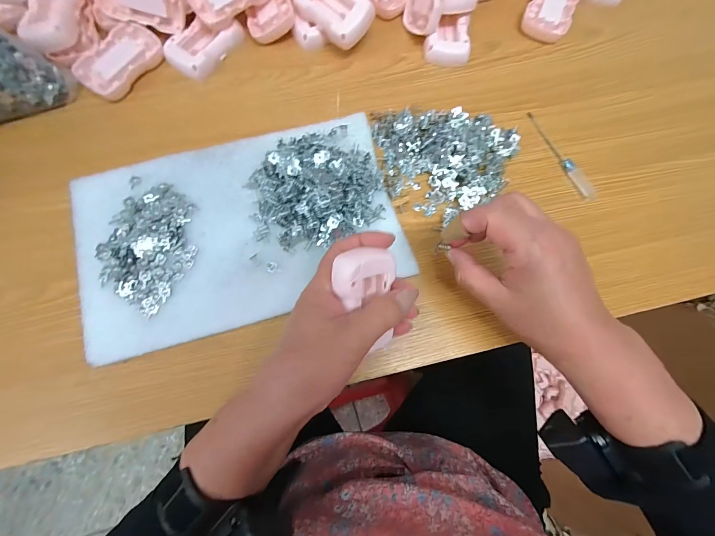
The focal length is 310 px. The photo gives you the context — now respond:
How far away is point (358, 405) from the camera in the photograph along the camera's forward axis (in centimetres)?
100.3

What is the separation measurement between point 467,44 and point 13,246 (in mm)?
630

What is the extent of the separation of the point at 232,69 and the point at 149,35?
0.10 metres

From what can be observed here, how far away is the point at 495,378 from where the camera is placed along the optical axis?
1.786 ft

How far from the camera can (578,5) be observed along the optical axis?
398 mm

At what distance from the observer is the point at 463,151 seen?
0.33 m

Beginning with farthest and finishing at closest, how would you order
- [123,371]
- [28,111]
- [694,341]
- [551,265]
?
[694,341] → [28,111] → [123,371] → [551,265]

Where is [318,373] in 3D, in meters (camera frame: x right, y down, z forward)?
(-0.025, 0.068, 0.203)

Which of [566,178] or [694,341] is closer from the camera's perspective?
[566,178]

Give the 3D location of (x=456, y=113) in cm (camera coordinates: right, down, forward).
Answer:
(11.0, -17.2, 34.9)

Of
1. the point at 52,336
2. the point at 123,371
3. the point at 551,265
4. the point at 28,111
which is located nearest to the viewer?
the point at 551,265

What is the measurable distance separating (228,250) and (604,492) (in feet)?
1.26

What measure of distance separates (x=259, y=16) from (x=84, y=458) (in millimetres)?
1342

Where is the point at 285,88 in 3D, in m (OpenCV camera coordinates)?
(-0.083, -0.208, 0.362)

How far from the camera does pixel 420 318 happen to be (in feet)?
1.02

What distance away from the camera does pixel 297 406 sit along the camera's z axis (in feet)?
0.66

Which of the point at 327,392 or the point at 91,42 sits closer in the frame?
the point at 327,392

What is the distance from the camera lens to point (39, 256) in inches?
18.04

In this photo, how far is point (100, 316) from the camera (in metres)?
0.28

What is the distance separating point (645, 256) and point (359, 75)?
1.221 feet

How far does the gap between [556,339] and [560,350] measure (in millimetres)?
10

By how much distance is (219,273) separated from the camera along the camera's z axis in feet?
0.98

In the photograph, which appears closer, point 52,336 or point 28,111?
point 28,111
